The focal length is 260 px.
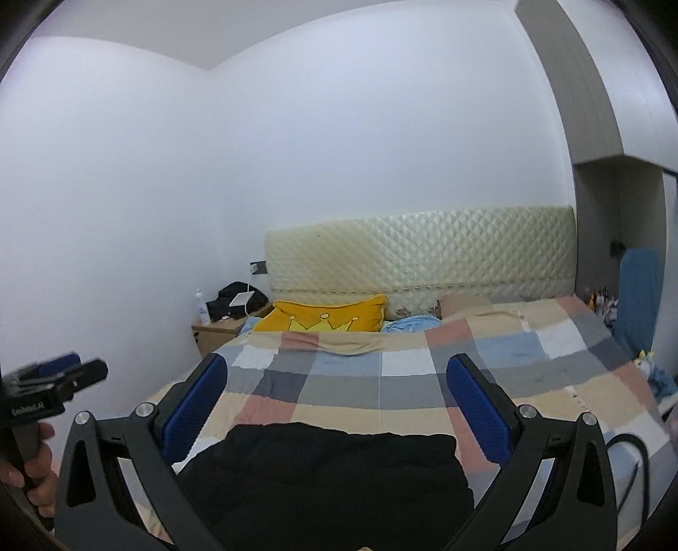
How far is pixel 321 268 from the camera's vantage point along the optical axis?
139.5cm

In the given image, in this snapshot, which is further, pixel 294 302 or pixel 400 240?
pixel 294 302

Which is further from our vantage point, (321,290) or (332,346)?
(321,290)

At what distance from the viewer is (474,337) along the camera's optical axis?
85.5 centimetres

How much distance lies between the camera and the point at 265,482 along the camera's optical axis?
0.318 metres

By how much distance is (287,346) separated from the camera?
1.077m

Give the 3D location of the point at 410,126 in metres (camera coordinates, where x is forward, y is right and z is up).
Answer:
(1.142, 0.388, 0.788)

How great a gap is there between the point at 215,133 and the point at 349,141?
1018mm

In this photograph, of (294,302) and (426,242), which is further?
(294,302)

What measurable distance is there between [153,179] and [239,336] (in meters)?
1.079

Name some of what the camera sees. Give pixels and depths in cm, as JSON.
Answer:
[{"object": "quilted cream headboard", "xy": [424, 254], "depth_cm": 119.9}]

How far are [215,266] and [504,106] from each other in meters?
2.087

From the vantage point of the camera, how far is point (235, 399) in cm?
76.0

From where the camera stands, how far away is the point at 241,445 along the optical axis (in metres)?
0.424

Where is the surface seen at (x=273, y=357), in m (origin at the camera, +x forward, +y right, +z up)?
(1.016, -0.253, -0.324)

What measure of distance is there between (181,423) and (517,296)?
4.462ft

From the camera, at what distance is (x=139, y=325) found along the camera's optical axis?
1.124 meters

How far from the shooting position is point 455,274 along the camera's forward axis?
1.156 metres
